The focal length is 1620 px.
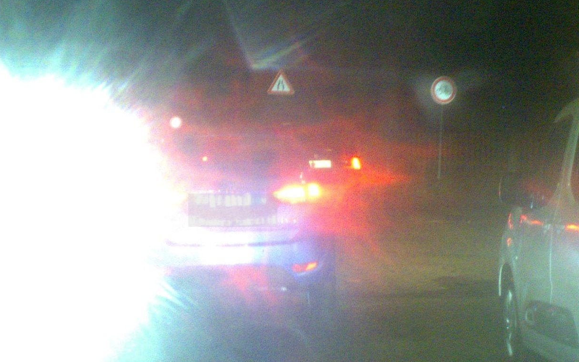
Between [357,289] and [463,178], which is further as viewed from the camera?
[463,178]

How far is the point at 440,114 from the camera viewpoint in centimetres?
3600

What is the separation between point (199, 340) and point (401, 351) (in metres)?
1.56

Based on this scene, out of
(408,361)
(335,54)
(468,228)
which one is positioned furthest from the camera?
(335,54)

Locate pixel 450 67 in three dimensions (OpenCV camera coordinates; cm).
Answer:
(358, -251, 3596)

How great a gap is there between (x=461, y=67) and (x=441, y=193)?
2.83 metres

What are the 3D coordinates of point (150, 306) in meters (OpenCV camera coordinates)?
(-1.06, 0.95, 12.45)

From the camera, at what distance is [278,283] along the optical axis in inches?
492

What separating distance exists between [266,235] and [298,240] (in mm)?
262

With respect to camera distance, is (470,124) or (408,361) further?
(470,124)

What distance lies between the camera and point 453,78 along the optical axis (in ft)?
118

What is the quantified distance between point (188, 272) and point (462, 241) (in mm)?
23960

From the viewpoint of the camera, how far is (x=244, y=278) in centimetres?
1249

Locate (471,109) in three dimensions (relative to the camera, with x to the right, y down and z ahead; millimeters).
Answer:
(4034, -1578, 35970)

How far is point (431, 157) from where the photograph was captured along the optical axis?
36084 millimetres

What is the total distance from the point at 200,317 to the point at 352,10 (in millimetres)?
30913

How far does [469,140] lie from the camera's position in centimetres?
3614

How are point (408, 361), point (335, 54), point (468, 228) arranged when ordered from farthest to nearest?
point (335, 54), point (468, 228), point (408, 361)

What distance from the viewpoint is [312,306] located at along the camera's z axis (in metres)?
12.6

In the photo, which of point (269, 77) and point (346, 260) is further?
point (269, 77)

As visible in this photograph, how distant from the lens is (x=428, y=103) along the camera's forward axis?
118ft

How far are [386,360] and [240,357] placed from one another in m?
1.12

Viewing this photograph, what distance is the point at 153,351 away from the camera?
492 inches
